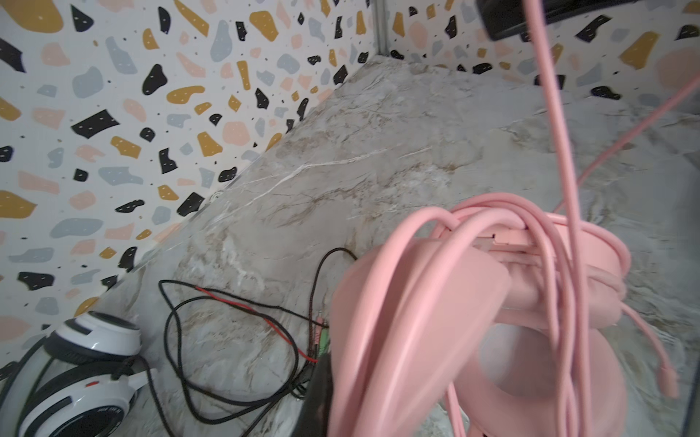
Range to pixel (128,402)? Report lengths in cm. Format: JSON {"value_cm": 31.9}
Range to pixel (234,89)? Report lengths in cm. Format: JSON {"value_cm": 50.2}
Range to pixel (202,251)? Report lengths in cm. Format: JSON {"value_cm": 46.7}
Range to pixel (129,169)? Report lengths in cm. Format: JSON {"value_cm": 43.2}
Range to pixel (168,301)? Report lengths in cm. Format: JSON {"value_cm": 42.1}
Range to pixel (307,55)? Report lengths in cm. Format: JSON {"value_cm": 58.8}
